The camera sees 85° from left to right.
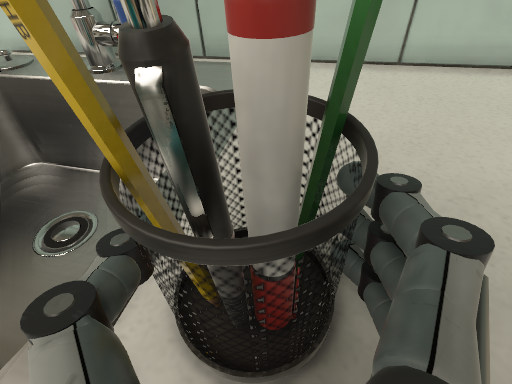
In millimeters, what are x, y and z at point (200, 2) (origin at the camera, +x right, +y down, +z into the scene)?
(-82, -280, 415)

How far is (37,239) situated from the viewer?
1.367 feet

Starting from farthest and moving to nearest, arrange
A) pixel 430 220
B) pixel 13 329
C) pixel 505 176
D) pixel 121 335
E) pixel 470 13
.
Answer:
1. pixel 470 13
2. pixel 13 329
3. pixel 505 176
4. pixel 121 335
5. pixel 430 220

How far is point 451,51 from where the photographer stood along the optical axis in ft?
1.234

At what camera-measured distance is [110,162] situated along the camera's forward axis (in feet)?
0.252

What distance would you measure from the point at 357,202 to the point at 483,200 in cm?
19.5

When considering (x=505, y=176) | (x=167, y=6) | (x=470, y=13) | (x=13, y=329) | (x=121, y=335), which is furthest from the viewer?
(x=167, y=6)

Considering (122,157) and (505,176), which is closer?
(122,157)

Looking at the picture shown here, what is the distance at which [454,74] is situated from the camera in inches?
14.72

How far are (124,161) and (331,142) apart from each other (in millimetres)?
65

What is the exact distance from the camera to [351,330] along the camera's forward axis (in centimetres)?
14.0

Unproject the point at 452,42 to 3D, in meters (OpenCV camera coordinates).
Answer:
(0.259, -0.197, 0.370)

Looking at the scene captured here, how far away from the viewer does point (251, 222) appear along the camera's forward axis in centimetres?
8.6

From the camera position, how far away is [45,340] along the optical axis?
2.65 inches

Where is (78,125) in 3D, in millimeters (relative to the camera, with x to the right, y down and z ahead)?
(-305, -114, 482)

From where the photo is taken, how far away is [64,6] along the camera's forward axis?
1.548 ft

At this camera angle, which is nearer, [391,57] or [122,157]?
[122,157]

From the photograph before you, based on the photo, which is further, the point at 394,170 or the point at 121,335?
the point at 394,170

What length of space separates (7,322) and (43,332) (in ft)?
1.212

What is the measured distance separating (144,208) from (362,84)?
35.6 centimetres

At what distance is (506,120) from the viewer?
0.921 ft

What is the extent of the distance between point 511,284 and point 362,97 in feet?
0.804
